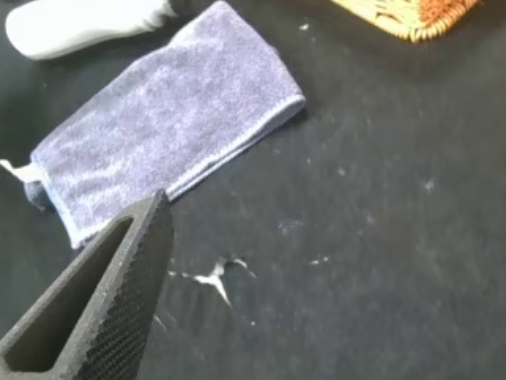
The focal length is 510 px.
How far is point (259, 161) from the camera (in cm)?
32.3
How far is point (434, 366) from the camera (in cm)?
24.4
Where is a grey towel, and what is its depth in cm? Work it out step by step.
Pixel: (207, 92)
Opposite edges: (54, 204), (271, 47)
Apparent size = √((271 - 54)² + (204 - 47)²) = 268 px
Physical size ≈ 17.0 cm
Distance from the camera = focal length · physical size / apparent size = 510 · 17.0 / 268 = 32.4 cm
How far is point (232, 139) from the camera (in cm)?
32.6
